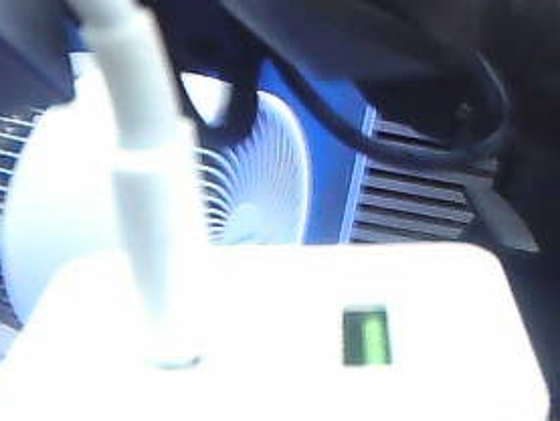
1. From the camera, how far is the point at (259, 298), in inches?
3.6 inches
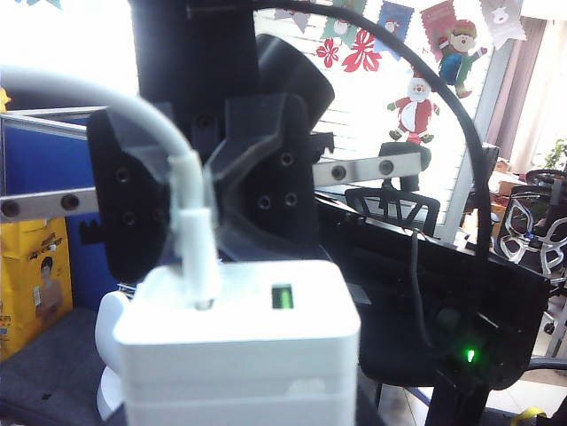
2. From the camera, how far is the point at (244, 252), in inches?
6.5 inches
